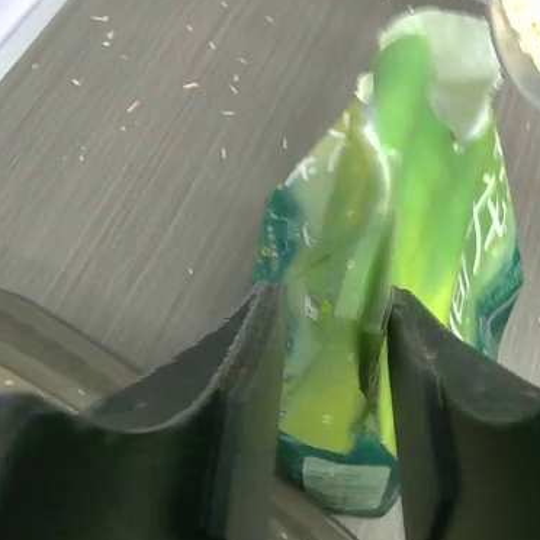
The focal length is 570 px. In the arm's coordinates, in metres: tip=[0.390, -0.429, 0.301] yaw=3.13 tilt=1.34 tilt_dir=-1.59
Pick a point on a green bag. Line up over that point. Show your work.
Green bag: pixel (440, 243)
Where the gripper would land: (333, 297)
Gap right in the image ~ 0.041 m
Gap up in the image ~ 0.038 m
Image right, in the arm's axes = (cos(yaw), sin(yaw)) = (cos(3.13), sin(3.13)) = (-1.000, 0.012)
Image up, in the arm's axes = (-sin(yaw), cos(yaw)) = (-0.012, -1.000)
Move = gap right * image right + gap up * image up = 0.041 * (-1.000, 0.012) + 0.038 * (-0.012, -1.000) = (-0.041, -0.038) m
Goal = tip + move = (0.390, -0.429) + (-0.041, -0.038) = (0.349, -0.467) m
Length of the move = sqrt((-0.041)**2 + (-0.038)**2) = 0.056 m
Lined up to begin with (within 0.02 m)? 0.056 >= 0.02, so no
